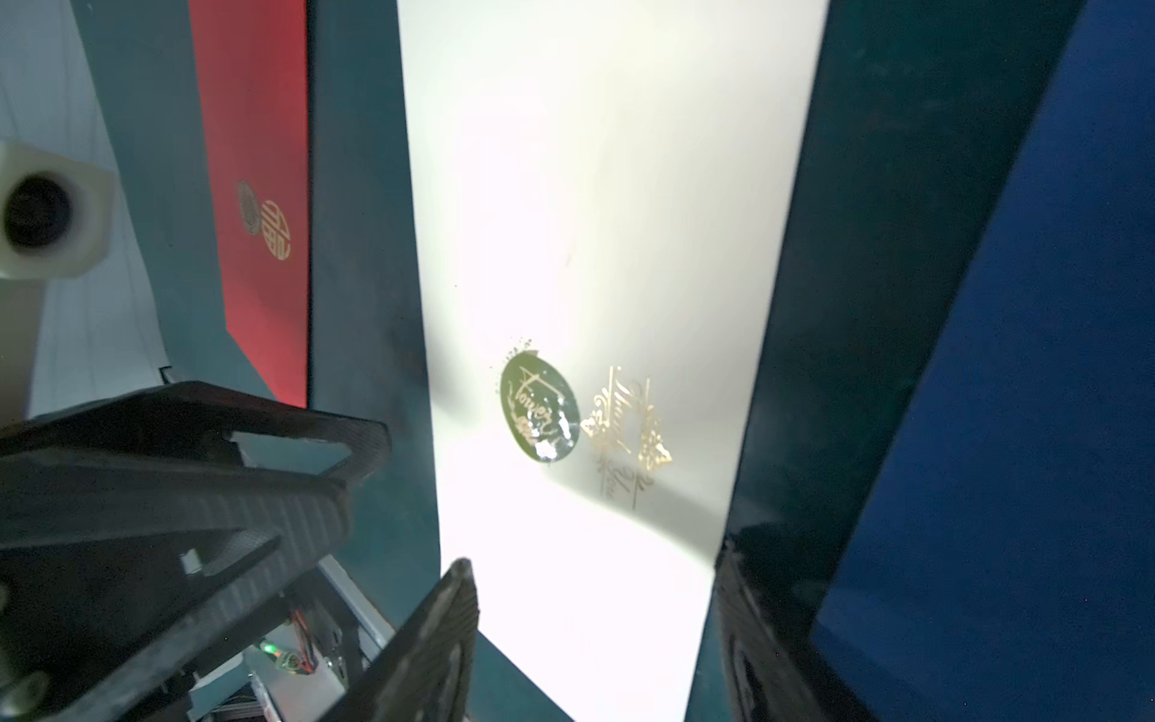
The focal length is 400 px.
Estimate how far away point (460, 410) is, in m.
0.141
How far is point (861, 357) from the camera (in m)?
0.069
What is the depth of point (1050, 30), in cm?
5.0
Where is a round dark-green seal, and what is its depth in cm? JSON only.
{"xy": [539, 404], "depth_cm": 11.7}
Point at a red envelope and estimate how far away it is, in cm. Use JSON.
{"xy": [246, 36], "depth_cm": 16.5}
